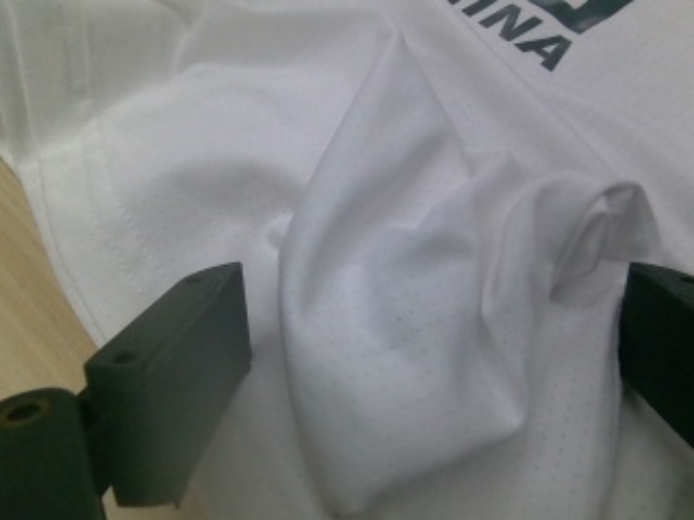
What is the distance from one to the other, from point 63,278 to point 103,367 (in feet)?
0.20

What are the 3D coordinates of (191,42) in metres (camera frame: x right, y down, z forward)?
(-0.046, -0.065, 0.145)

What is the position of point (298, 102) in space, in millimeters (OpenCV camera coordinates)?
(-13, -43, 129)

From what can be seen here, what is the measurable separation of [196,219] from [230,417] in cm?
4.4

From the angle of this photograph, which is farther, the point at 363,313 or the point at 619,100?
the point at 619,100

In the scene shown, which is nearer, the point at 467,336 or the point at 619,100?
the point at 467,336

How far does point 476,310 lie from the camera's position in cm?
8.6

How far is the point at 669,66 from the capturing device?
13.8cm

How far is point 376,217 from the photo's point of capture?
3.79 inches

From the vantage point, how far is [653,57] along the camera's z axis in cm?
14.0

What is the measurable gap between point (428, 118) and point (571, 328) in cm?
5.7

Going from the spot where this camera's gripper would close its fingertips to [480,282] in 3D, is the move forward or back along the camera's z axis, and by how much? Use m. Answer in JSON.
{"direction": "back", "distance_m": 0.023}

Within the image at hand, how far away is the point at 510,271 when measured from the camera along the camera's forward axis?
8.9 cm

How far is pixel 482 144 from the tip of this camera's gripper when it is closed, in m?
0.04

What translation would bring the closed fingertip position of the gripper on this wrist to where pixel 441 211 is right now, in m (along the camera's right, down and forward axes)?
(0.000, -0.016, -0.016)

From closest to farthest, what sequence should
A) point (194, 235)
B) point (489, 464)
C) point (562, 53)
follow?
point (489, 464)
point (194, 235)
point (562, 53)

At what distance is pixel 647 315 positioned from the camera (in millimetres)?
79

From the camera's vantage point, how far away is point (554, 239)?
9.0cm

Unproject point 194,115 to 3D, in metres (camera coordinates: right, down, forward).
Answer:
(-0.039, -0.037, 0.126)

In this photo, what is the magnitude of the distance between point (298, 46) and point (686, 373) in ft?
0.43

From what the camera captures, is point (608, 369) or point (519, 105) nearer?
point (608, 369)

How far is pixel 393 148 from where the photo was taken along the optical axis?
0.10 m

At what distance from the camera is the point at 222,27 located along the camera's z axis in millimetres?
146

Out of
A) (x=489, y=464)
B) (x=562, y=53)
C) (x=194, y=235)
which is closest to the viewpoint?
(x=489, y=464)

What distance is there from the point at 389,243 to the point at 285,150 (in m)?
0.04

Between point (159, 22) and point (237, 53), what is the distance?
2.5 cm

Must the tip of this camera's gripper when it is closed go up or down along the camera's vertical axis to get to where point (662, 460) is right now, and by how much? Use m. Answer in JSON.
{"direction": "down", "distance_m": 0.030}
